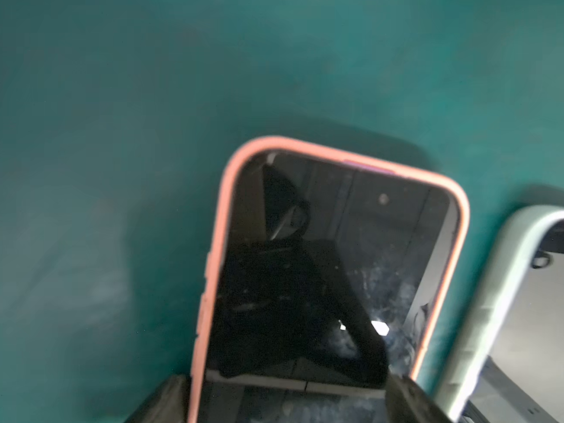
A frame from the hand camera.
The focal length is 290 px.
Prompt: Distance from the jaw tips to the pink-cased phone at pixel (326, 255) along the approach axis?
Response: 1.1 centimetres.

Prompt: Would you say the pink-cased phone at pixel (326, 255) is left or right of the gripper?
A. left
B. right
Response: B

